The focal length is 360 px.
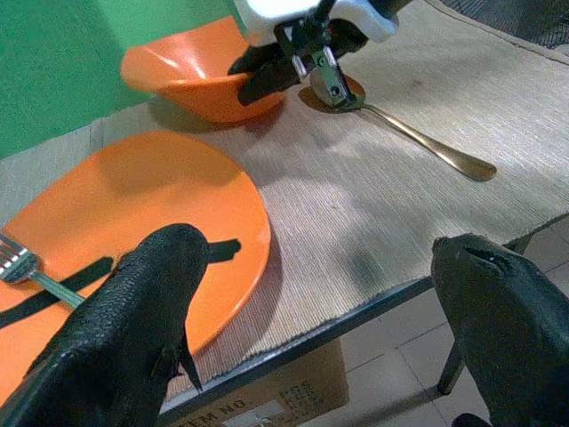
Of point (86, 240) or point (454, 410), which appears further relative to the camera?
point (454, 410)

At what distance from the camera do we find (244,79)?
26.0cm

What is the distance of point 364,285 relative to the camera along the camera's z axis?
0.22 metres

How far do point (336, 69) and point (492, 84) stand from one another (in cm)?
19.4

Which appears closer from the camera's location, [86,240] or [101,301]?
[101,301]

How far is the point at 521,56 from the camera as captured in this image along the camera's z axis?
331 millimetres

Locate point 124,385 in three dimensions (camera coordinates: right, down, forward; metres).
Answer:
(-0.028, 0.029, 0.061)

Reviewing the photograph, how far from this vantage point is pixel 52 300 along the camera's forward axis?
0.24m

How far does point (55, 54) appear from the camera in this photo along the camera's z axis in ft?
1.11

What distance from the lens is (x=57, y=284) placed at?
24.0 cm

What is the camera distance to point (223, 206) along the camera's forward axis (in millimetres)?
264

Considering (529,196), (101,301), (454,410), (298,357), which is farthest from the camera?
(454,410)

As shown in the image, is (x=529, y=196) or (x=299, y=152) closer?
(x=529, y=196)

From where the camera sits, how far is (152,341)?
0.07 meters

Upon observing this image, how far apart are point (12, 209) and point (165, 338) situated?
32.2 cm

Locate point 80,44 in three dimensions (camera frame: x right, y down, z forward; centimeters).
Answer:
(-19.9, -16.4, 34.1)

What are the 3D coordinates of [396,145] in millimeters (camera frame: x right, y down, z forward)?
(89, -57, 291)

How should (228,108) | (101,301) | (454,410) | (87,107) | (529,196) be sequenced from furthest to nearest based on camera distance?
(454,410) → (87,107) → (228,108) → (529,196) → (101,301)

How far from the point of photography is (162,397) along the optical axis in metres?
0.07

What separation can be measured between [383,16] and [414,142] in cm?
11.0

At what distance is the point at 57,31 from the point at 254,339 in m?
0.33

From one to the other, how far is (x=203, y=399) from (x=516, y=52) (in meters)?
0.39

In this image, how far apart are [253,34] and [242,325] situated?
6.73 inches
